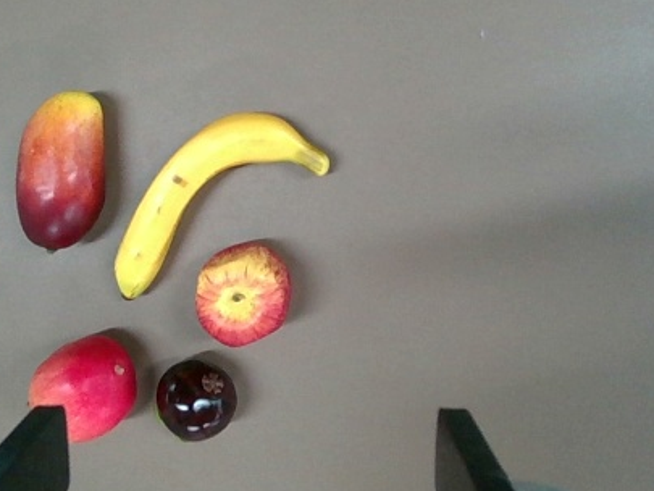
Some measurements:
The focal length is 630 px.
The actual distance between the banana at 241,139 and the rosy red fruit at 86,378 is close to 8.2 inches.
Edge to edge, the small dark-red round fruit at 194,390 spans 2.4 inches.
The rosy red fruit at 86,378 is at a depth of 17.9 inches.
